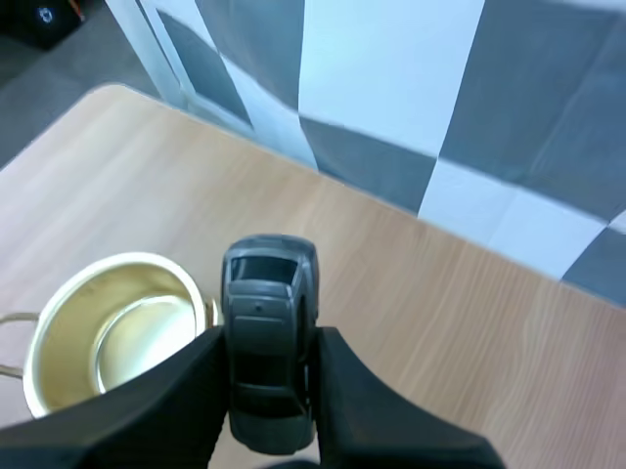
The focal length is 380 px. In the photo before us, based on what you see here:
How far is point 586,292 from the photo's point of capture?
1.217ft

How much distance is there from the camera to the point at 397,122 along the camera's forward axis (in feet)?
1.217

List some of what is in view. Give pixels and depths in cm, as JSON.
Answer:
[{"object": "car", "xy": [264, 293], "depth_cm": 10.1}]

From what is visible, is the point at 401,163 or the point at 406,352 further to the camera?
the point at 401,163

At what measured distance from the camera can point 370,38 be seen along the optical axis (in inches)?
12.79

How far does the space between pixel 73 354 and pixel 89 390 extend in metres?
0.038

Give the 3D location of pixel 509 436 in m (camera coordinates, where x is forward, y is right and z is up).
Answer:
(0.325, 0.168, -0.172)

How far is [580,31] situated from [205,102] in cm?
56.8

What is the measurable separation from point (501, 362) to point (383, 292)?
0.127 m

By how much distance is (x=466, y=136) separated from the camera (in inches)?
13.37

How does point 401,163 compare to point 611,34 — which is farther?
point 401,163

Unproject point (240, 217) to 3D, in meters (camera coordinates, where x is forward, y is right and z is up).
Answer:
(0.462, -0.091, 0.026)

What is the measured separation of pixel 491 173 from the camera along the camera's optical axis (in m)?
0.351

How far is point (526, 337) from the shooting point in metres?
0.360

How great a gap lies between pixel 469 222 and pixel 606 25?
20.7cm

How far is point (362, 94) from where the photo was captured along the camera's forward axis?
0.370m

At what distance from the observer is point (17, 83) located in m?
1.727

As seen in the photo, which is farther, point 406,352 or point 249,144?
point 249,144
